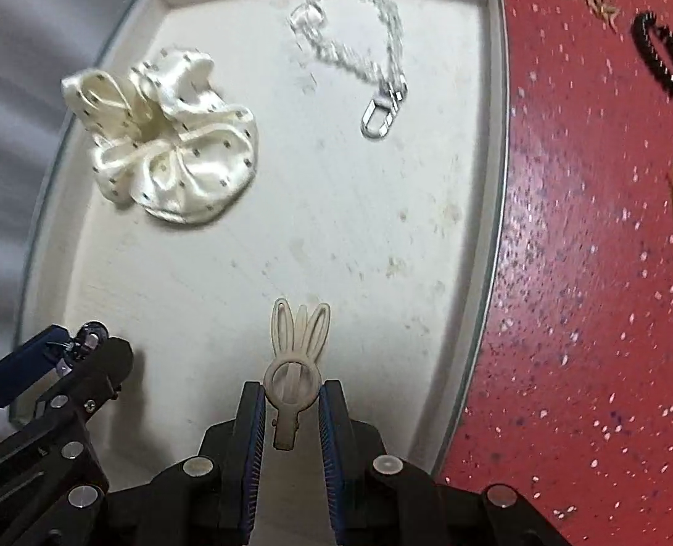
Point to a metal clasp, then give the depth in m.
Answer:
(388, 98), 0.156 m

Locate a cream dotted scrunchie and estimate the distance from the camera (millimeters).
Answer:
[170,150], 151 millimeters

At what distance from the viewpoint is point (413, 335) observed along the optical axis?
0.14 m

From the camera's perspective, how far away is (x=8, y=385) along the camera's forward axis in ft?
0.38

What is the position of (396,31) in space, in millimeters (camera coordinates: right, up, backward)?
(33, 121, -160)

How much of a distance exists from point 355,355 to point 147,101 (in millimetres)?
144

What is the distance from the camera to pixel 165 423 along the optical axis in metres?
0.16

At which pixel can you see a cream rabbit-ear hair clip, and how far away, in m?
[295, 360], 0.130 m

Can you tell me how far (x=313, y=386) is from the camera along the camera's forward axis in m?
0.13

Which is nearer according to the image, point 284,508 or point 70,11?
point 284,508

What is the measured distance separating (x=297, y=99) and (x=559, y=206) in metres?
0.13

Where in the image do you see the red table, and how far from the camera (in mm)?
(607, 371), 128 mm

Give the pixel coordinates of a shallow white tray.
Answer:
(494, 138)

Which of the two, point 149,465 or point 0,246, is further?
point 0,246

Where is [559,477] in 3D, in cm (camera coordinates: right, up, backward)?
(9.9, -8.4, -12.5)

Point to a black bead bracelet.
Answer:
[663, 54]

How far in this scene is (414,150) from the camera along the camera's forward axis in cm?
15.2

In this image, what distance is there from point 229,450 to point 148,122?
152mm

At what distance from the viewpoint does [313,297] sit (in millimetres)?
151

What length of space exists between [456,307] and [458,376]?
0.099 ft

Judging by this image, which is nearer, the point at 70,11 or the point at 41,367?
the point at 41,367

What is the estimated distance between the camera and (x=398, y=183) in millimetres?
151

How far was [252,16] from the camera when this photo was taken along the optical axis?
17.9cm
